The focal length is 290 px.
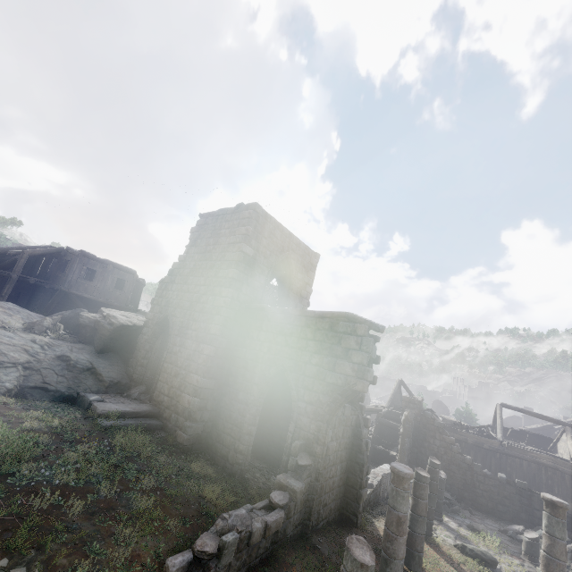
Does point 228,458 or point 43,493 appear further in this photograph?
point 228,458

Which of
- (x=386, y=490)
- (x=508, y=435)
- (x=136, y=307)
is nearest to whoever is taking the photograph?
(x=386, y=490)

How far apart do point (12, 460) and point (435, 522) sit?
17933mm

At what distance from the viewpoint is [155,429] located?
37.4 feet

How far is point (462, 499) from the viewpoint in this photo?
1858 centimetres

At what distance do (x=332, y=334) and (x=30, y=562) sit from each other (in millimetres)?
8313

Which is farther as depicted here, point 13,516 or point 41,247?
point 41,247

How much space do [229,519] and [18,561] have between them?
3549 mm

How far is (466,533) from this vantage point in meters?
14.3

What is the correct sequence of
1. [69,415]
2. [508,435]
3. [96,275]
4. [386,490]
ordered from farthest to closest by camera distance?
[508,435] > [96,275] > [386,490] > [69,415]

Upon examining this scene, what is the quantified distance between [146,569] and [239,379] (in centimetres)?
648

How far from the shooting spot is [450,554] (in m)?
11.3

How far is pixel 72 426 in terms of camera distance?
360 inches

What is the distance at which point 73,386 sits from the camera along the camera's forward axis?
12156 millimetres

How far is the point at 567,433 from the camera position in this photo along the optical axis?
2392 centimetres

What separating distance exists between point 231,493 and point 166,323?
8580 mm

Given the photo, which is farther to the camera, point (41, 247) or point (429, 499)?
point (41, 247)

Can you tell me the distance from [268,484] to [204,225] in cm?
1211

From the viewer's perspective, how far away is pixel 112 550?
5426 millimetres

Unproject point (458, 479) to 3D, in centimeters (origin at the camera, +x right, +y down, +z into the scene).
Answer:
(1144, 1287, 1902)

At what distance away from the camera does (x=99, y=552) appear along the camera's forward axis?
5301 millimetres

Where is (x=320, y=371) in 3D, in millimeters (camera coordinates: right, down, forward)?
(1165, 2889, 9680)

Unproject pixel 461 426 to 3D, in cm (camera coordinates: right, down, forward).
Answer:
(1536, 1231, 2502)
